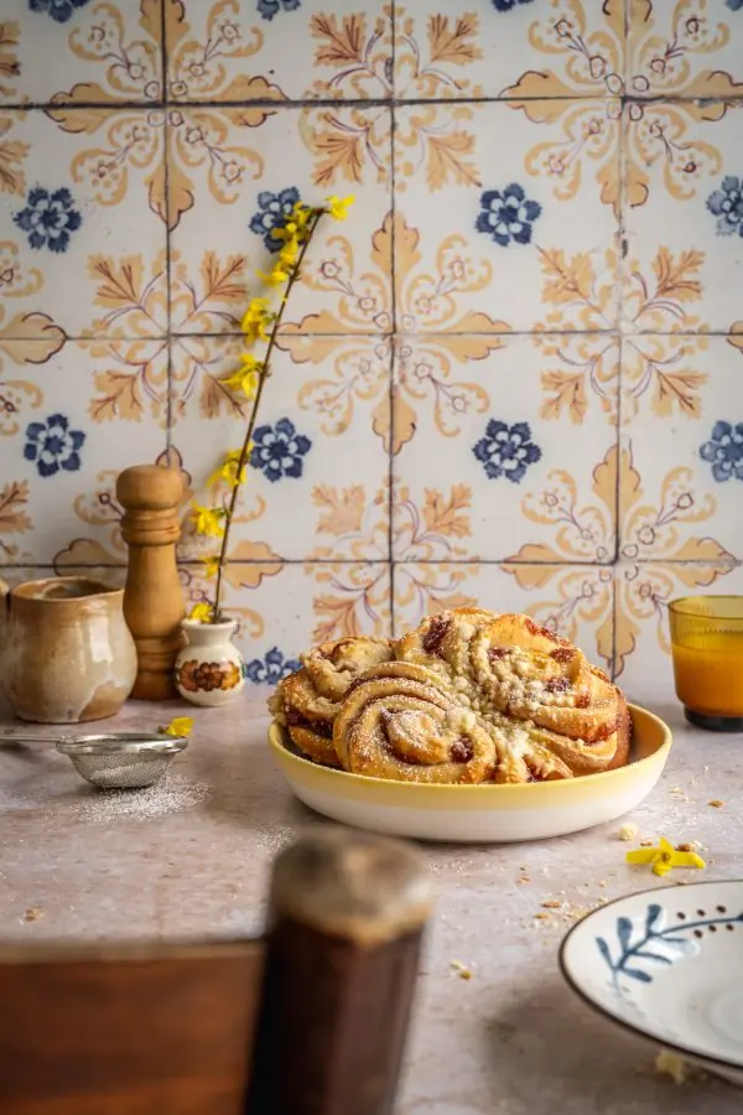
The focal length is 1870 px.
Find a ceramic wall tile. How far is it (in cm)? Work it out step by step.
Position in the image: (508, 217)
Edges: (486, 331), (528, 103)
Size in the image = √((528 - 486)² + (331 - 103)²) = 232 px
Real size ≈ 16.5 cm
Depth = focal length · real size / size in the image = 1870 · 16.5 / 232 = 133.0 cm
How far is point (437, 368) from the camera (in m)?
1.35
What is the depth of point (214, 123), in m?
1.33
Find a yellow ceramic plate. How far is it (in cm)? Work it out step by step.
Position in the image: (481, 802)
Edges: (306, 802), (651, 787)
Size in the image = √((651 - 306)² + (802 - 787)²) = 345 px
Real size ≈ 19.1 cm
Depth = focal length · real size / size in the image = 1870 · 19.1 / 345 = 103.5 cm
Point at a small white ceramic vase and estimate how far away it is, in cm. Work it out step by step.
Position in the image: (209, 664)
Edges: (209, 623), (209, 704)
Size in the image = 704 - 623 = 81 px
Real size ≈ 5.6 cm
Depth = focal length · real size / size in the image = 1870 · 5.6 / 81 = 129.3 cm
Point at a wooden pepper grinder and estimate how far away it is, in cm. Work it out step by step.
Position in the image: (151, 574)
Edges: (149, 465), (156, 700)
Size in the image = √((156 - 149)² + (700 - 465)²) = 235 px
Real size ≈ 16.7 cm
Depth = focal length · real size / size in the image = 1870 · 16.7 / 235 = 132.9 cm
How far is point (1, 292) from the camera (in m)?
1.36
